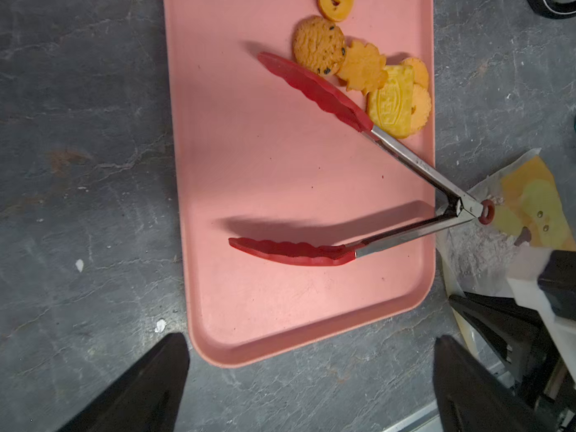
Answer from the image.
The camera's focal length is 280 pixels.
Sliding the pink tray at pixel column 250, row 296 over to the cookies at pixel column 320, row 45 would move it in the image in this vertical direction: up.
The sideways direction that takes the gripper toward the pink tray at pixel column 250, row 296 is left.
Relative to the gripper, the cookies at pixel column 320, row 45 is on the right.
